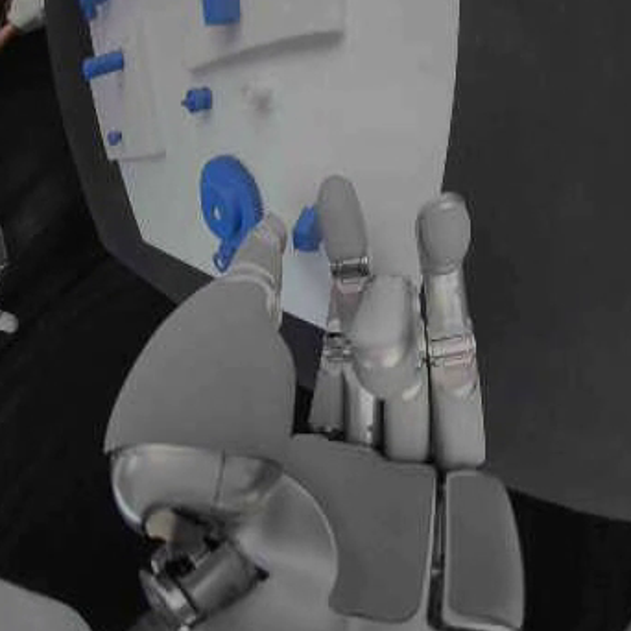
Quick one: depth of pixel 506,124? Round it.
3 inches.

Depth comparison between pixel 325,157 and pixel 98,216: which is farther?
Pixel 98,216.

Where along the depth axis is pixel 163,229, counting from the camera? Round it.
11 inches.

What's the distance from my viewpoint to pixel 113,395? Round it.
23 inches.

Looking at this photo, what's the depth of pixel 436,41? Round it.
3 inches.

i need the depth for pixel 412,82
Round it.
4 inches.

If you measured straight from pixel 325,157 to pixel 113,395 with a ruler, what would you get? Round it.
32 inches.

